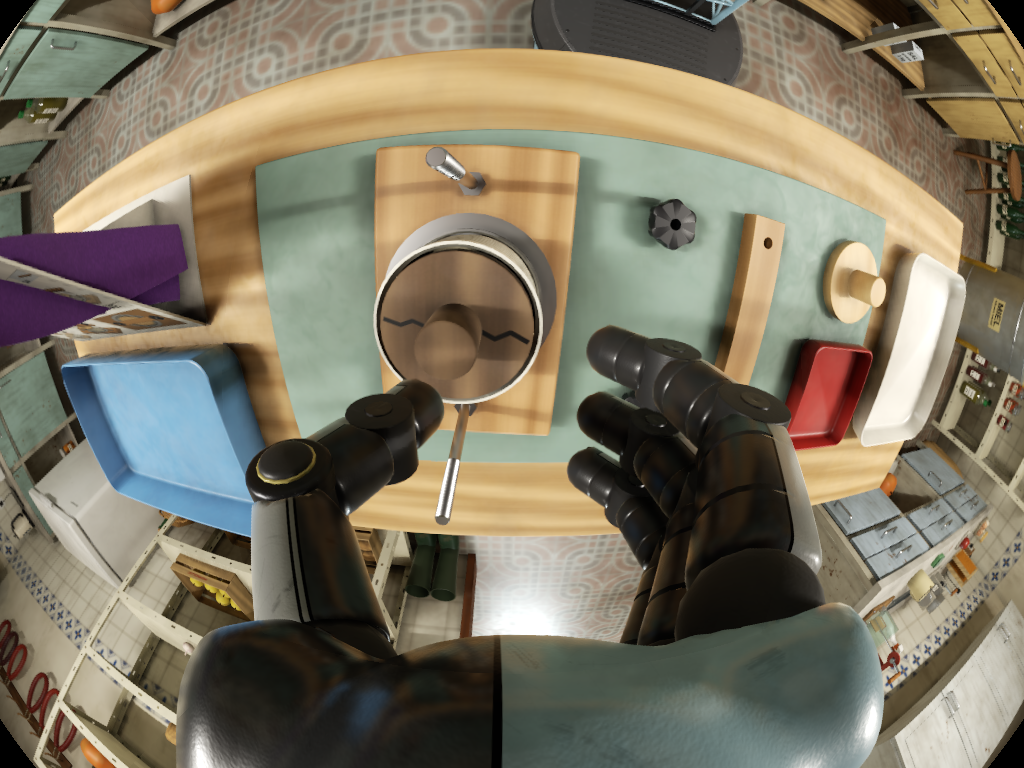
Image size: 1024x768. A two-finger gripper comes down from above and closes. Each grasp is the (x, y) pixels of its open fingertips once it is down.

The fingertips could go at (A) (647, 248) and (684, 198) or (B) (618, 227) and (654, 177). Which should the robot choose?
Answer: A

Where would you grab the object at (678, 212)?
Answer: [[663, 259], [668, 188]]

